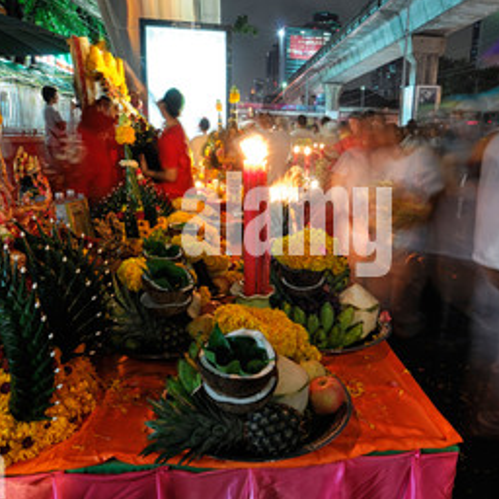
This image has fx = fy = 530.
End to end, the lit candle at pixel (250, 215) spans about 378 mm.
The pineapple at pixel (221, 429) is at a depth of 944 mm.
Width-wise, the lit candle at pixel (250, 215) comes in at 57 mm.
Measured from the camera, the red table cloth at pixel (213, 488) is 1005 mm away.
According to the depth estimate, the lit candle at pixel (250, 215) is 1186 mm from the camera.
